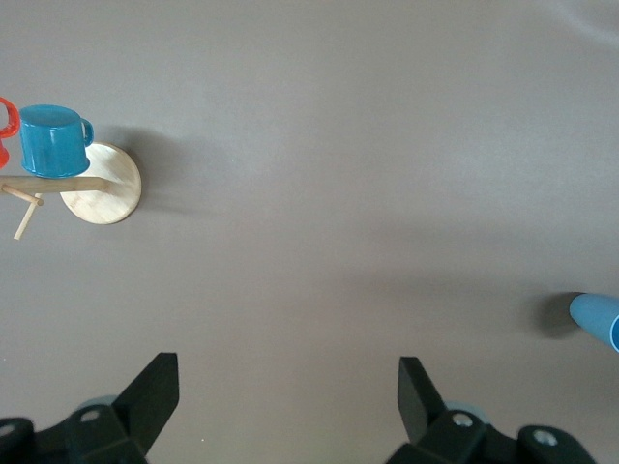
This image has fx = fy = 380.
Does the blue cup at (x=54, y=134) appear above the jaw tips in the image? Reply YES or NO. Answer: YES.
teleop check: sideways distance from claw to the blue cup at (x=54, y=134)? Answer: Should be 29.7 cm left.
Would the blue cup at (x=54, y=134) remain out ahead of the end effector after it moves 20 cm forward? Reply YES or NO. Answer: YES.
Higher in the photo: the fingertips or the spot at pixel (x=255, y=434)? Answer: In the photo, the fingertips appear higher than the spot at pixel (x=255, y=434).
